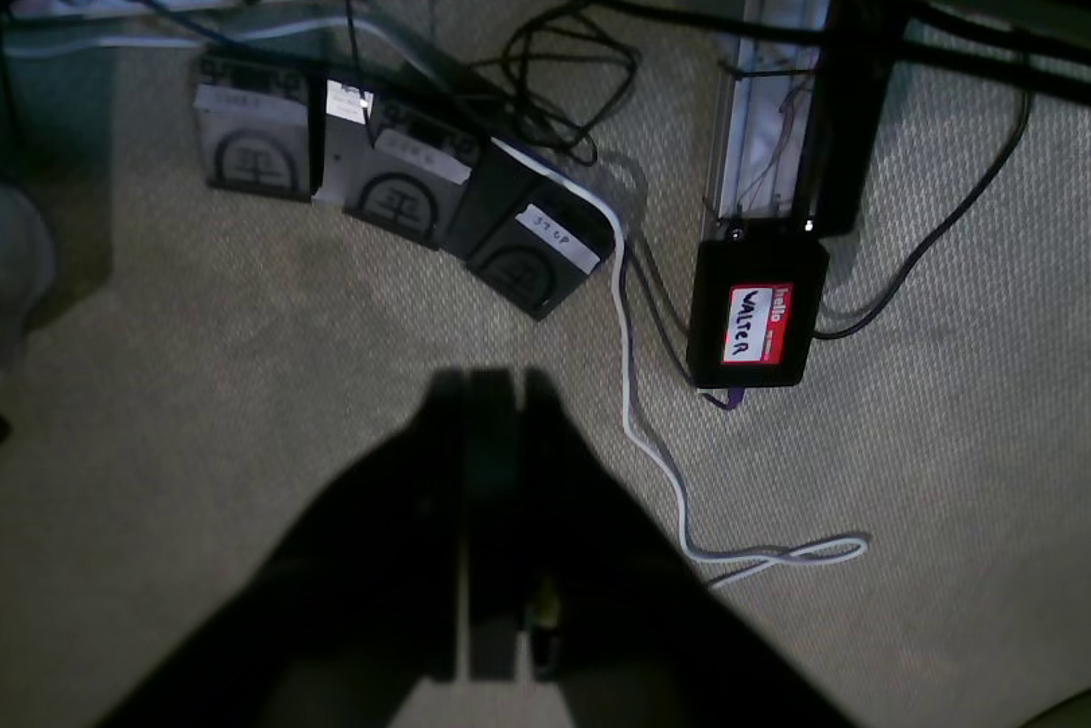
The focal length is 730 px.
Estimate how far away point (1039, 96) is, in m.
0.611
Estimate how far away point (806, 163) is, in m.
0.563
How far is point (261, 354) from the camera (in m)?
0.794
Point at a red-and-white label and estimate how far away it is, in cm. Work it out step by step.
Pixel: (760, 303)
Edge pixels: (752, 362), (762, 284)
Span in pixels = √((762 − 752)² + (362 − 284)²) = 79 px
Actual span ≈ 6.7 cm
Distance from the camera = focal length × actual span ÷ span in pixels = 730 × 6.7 ÷ 79 = 61.9 cm
